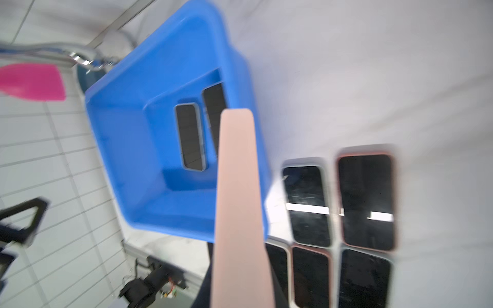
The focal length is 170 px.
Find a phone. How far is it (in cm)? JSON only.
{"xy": [365, 171], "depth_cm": 25.2}
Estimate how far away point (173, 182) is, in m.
0.49
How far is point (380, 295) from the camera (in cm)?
28.4
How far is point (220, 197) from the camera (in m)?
0.07
